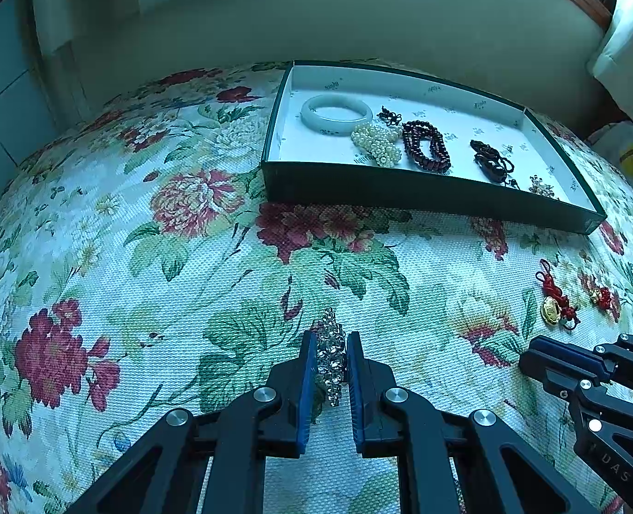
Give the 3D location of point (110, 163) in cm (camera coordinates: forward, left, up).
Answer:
(22.0, 20.9, 9.7)

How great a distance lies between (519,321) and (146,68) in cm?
67.9

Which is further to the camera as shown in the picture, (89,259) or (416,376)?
(89,259)

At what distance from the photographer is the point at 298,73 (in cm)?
28.5

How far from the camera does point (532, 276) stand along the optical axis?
0.169 metres

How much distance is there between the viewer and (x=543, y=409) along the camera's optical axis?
11.5 cm

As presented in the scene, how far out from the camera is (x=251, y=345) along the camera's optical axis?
137 mm

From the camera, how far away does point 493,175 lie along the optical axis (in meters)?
0.218

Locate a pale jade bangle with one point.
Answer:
[337,114]

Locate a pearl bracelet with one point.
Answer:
(378,144)

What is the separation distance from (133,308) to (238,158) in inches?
5.53

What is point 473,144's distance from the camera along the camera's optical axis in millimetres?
251

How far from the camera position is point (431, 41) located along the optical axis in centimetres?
41.8

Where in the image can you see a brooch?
(542, 188)

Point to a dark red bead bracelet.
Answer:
(427, 146)

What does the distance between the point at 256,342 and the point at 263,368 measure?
14mm

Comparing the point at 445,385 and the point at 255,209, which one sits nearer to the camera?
the point at 445,385

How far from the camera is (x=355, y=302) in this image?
0.153 meters

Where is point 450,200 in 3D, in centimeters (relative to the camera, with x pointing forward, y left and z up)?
(18.1, -9.4, 4.1)

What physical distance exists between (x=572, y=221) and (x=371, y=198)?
20.6 centimetres

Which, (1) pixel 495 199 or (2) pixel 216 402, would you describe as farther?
(1) pixel 495 199
